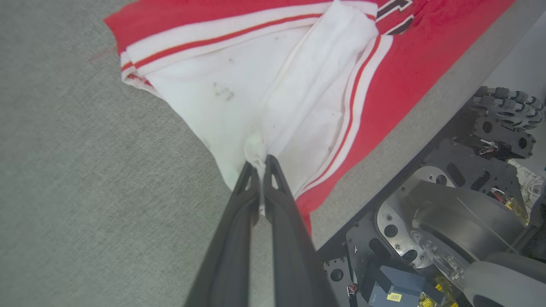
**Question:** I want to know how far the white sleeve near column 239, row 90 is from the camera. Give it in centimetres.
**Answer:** About 15.0 centimetres.

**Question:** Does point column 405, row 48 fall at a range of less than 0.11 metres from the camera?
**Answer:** No.

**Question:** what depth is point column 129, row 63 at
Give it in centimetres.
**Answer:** About 13.9 centimetres.

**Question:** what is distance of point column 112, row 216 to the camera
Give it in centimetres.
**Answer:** About 15.5 centimetres.

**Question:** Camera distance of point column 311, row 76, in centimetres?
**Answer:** About 14.8 centimetres.

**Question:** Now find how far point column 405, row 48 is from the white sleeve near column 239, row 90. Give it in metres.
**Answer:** About 0.144 metres.

